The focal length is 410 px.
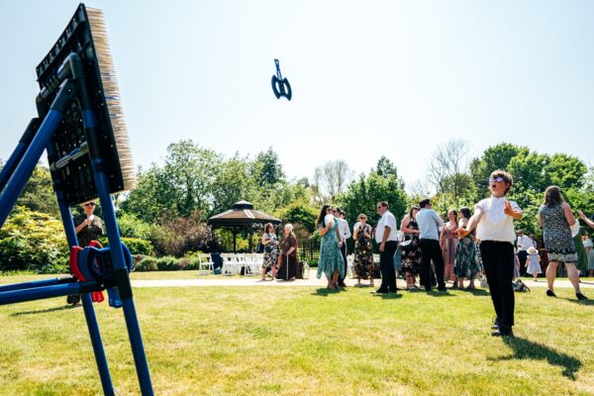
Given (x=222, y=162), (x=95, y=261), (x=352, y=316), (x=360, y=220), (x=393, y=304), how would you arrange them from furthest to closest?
(x=222, y=162) > (x=360, y=220) > (x=393, y=304) > (x=352, y=316) > (x=95, y=261)

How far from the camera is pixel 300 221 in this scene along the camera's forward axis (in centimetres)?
3450

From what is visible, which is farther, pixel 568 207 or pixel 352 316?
pixel 568 207

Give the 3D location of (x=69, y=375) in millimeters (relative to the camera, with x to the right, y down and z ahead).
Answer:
(-1753, 1371, 3154)

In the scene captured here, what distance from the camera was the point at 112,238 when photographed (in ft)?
5.57

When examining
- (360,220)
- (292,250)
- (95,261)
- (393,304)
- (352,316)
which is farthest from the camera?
(292,250)

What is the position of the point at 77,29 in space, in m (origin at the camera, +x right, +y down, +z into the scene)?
(-0.98, -0.75, 1.82)

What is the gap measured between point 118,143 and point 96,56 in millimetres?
379

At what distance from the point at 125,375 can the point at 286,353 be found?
1.31 metres

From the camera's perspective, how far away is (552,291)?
7363mm

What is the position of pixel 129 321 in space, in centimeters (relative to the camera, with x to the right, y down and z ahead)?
(-70, 52, 171)

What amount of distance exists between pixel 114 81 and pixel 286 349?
2794 millimetres

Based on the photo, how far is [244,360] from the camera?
11.3 ft

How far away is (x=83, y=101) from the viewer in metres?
1.77

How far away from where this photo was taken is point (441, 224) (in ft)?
27.8

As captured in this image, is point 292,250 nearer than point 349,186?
Yes

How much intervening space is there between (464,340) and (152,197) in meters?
38.8

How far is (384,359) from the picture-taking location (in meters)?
3.38

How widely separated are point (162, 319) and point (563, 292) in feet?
24.4

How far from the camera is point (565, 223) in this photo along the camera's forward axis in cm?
696

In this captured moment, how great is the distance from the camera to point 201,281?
11750mm

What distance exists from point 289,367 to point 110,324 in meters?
2.88

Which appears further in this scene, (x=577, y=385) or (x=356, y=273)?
(x=356, y=273)
